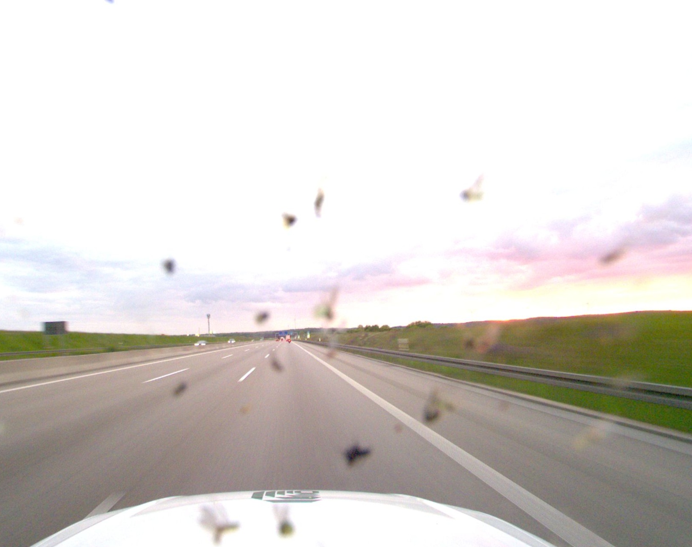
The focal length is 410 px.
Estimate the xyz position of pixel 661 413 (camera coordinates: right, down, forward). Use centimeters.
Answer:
(495, 227, 728)

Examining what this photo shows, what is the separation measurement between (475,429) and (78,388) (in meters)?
11.7

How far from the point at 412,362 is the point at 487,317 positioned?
4524mm

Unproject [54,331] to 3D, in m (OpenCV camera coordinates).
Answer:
(-39.89, 7.46, 50.43)

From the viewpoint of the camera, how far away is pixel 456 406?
8926mm

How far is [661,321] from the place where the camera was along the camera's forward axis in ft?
40.3

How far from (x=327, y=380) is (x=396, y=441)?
8.34 m

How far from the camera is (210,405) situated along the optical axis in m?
8.63

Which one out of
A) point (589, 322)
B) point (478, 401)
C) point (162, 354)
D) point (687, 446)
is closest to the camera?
point (687, 446)

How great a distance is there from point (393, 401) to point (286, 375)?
7374mm

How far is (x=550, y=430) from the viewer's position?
268 inches

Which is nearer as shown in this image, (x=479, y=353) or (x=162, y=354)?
(x=479, y=353)

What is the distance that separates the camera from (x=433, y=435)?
6.31 metres

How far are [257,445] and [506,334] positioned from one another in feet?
52.5

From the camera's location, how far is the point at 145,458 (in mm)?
4627

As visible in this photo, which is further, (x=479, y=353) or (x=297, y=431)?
(x=479, y=353)

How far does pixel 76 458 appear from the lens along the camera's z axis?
15.1 feet

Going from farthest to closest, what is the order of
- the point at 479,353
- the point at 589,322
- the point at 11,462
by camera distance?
the point at 479,353 > the point at 589,322 > the point at 11,462

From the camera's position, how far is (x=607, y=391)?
306 inches

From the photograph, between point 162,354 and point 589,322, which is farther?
point 162,354

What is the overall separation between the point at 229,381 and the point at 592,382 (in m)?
10.2

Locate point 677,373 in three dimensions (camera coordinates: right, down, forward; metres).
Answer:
(6.87, 2.17, 9.79)

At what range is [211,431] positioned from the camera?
6234mm
